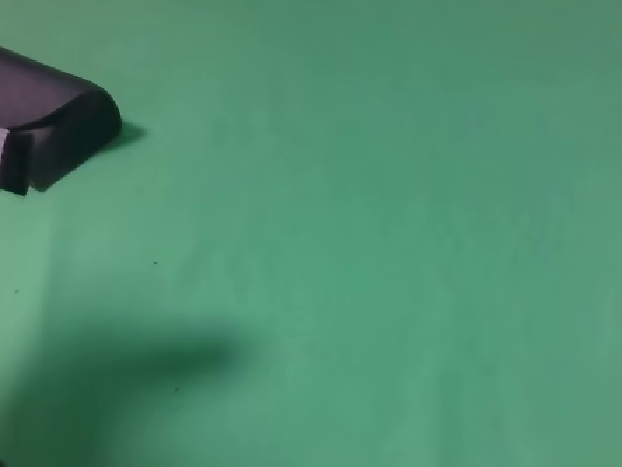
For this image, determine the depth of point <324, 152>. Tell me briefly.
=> Relative to the camera, point <324, 152> sits at a depth of 53.0 centimetres.
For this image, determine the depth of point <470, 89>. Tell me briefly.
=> Relative to the camera, point <470, 89> sits at a depth of 55.7 centimetres.
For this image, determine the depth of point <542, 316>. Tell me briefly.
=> Relative to the camera, point <542, 316> sits at a depth of 42.6 centimetres.
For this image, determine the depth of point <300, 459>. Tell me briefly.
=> Relative to the camera, point <300, 459> sits at a depth of 38.5 centimetres.
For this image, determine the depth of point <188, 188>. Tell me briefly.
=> Relative to the camera, point <188, 188> sits at a depth of 52.0 centimetres.
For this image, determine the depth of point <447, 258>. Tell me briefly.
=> Relative to the camera, point <447, 258> sits at a depth of 46.0 centimetres.
